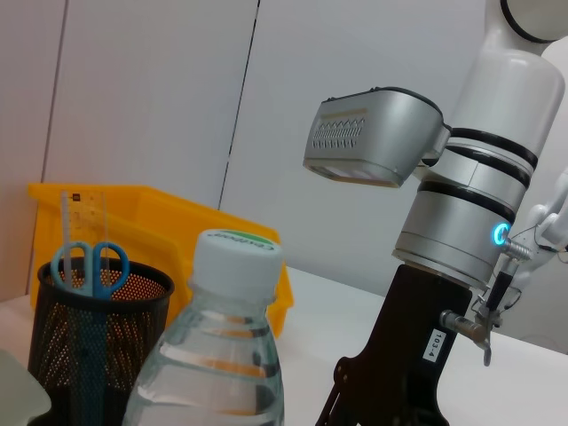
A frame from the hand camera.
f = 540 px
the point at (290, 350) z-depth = 55cm
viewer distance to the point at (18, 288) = 53cm
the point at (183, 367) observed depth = 19cm
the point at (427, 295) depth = 29cm
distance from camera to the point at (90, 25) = 53cm
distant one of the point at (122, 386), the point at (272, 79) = the point at (272, 79)
